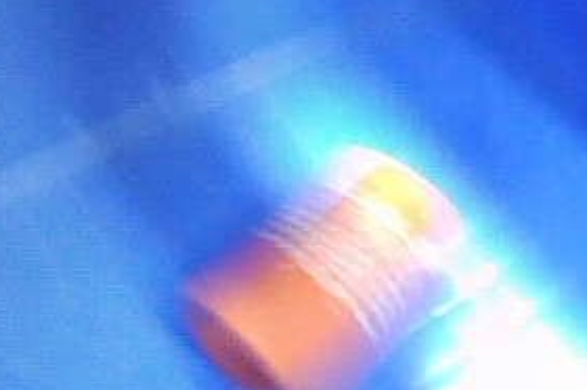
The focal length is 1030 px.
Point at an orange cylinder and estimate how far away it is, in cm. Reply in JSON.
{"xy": [328, 288], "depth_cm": 32.2}
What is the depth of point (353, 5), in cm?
43.9
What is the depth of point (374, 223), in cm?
34.0
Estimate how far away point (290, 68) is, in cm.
43.5
